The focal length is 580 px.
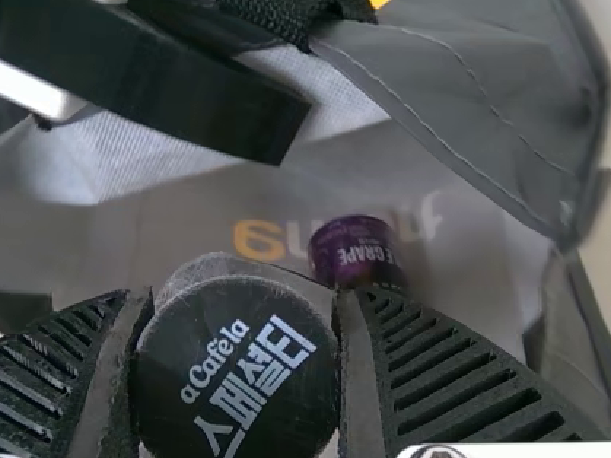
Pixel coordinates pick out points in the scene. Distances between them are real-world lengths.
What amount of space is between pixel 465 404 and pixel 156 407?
52 millimetres

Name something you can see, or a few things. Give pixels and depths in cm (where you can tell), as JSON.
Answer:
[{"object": "gray bag", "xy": [457, 2]}, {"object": "bottle", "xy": [235, 390], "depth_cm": 9.7}, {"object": "can", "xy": [356, 247], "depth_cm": 33.0}]

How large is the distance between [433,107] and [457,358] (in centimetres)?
7.4

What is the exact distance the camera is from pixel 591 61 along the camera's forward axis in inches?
7.12

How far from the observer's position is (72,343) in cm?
9.5

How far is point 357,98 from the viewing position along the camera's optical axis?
0.589ft

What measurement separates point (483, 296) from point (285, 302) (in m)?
0.290

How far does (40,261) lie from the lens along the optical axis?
0.697ft

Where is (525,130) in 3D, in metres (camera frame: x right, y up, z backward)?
(0.056, 0.025, -0.150)

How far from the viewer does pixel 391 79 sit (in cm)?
14.4

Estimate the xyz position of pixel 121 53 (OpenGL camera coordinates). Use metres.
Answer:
(-0.045, 0.043, -0.141)

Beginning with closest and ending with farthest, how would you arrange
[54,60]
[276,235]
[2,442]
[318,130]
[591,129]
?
[2,442], [54,60], [591,129], [318,130], [276,235]

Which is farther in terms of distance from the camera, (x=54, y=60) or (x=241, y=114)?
(x=241, y=114)

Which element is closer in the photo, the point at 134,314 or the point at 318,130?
the point at 134,314

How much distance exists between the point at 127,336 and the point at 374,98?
85 mm

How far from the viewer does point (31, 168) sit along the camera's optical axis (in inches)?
8.26

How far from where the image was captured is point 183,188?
0.414m

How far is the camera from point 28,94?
139 millimetres
